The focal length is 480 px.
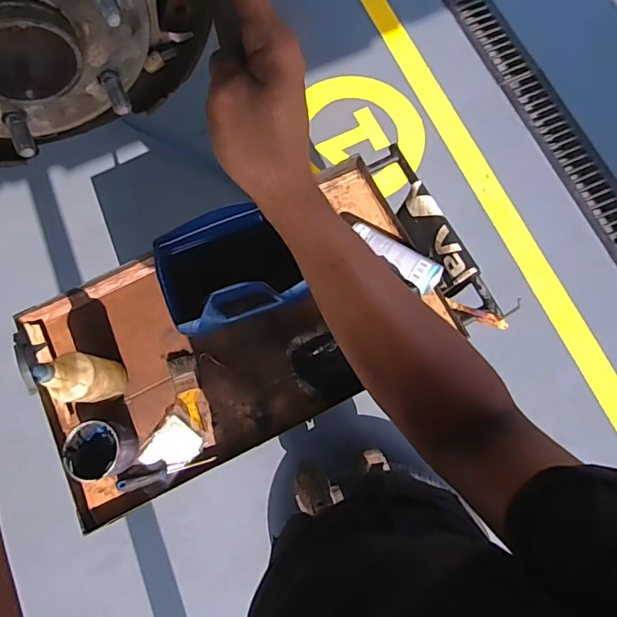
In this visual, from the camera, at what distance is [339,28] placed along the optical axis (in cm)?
221.0

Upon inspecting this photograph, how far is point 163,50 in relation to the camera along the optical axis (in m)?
0.343

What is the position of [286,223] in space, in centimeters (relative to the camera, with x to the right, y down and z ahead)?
(-1.5, -5.8, 32.2)

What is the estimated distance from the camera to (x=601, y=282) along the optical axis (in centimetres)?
183.9

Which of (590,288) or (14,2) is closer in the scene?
(14,2)

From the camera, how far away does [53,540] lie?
1734 millimetres

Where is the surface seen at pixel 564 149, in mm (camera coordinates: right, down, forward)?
(1044, -649, 1957)

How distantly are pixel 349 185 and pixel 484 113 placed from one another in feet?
4.341

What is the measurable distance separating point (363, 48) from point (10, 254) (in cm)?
179.2

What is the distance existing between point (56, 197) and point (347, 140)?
3.969 ft

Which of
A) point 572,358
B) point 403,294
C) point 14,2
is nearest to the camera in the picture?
point 14,2

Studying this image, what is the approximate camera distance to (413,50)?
2014mm

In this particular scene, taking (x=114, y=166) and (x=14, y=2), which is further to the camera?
(x=114, y=166)

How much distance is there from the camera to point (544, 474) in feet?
0.974

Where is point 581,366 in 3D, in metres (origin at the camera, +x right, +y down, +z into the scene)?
(0.983, 0.206, 1.766)

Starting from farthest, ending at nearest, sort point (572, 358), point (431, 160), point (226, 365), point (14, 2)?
1. point (431, 160)
2. point (572, 358)
3. point (226, 365)
4. point (14, 2)

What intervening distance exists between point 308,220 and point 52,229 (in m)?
1.865

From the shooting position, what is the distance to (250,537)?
1.652 metres

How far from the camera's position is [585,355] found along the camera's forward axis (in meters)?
1.758

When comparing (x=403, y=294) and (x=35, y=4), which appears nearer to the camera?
(x=35, y=4)

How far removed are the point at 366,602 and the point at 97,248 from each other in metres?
1.799

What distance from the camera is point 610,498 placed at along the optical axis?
0.907 ft

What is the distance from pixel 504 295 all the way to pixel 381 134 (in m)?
0.809
